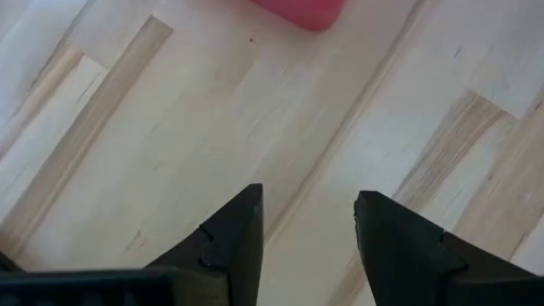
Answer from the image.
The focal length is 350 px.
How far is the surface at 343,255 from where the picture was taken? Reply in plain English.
From where the picture was taken, the surface at 343,255 is about 0.233 meters away.
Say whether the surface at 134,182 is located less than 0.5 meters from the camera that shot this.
yes
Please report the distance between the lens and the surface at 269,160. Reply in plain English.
The surface at 269,160 lies at roughly 0.242 meters from the camera.
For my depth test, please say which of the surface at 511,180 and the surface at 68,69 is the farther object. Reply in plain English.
Of the surface at 511,180 and the surface at 68,69, the more distant from the viewpoint is the surface at 68,69.
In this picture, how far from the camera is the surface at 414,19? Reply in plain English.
The surface at 414,19 has a depth from the camera of 0.240 meters.
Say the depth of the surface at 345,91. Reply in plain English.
The camera sees the surface at 345,91 at a depth of 0.241 meters.
